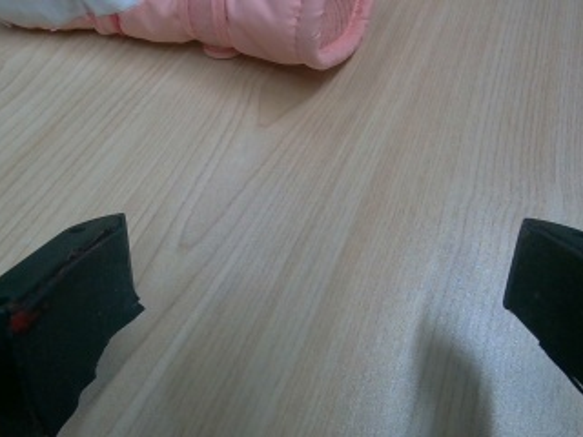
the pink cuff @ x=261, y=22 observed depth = 149 millimetres
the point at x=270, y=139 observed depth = 153 millimetres
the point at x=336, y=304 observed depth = 117 millimetres
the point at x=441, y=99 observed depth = 164 millimetres
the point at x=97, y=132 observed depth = 158 millimetres
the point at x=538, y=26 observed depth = 192 millimetres
